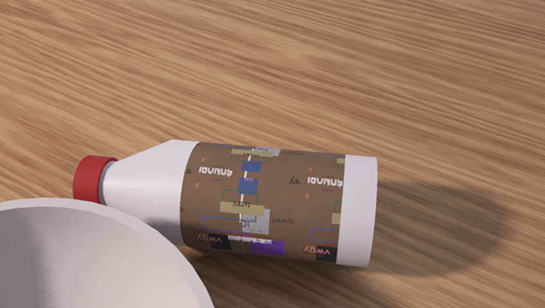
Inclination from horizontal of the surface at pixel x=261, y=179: 13°
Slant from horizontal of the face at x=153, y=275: 67°
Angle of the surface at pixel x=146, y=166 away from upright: 63°
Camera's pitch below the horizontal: 49°
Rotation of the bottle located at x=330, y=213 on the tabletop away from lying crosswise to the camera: 9°
